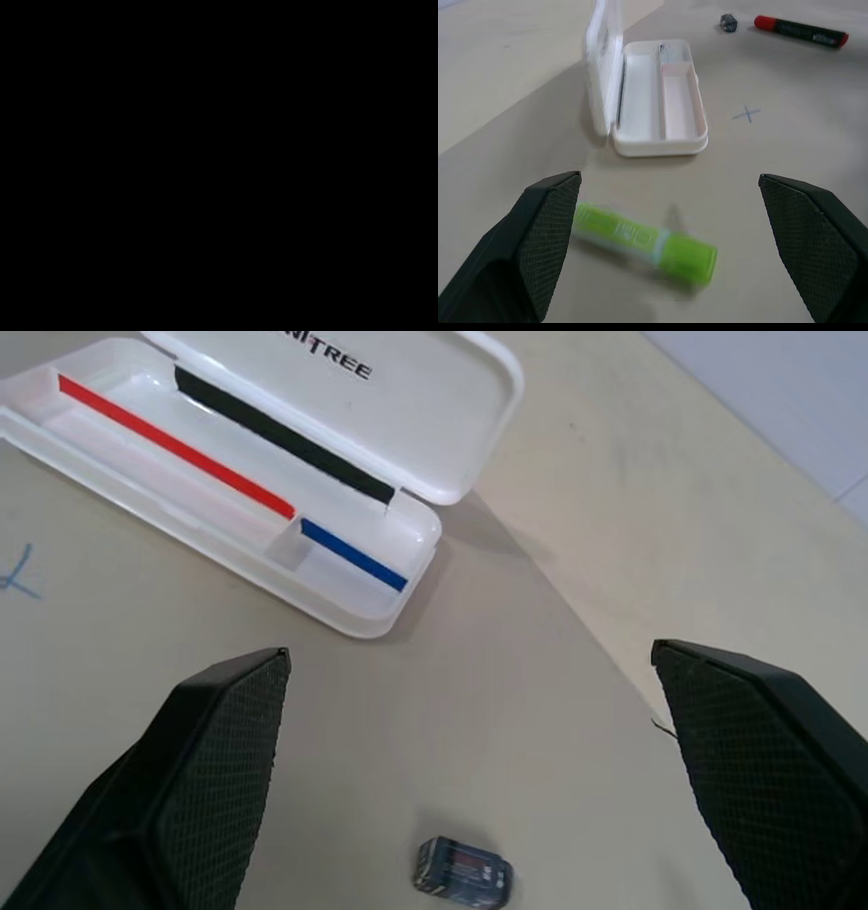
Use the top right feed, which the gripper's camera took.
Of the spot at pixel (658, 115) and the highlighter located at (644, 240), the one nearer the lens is the highlighter located at (644, 240).
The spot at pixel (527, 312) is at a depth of 6.4 cm.
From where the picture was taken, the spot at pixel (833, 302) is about 6.2 cm away.
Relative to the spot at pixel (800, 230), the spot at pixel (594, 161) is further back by 16.9 cm.
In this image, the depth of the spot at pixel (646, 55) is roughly 36.7 cm.
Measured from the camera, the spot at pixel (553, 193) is 7.5 cm away.
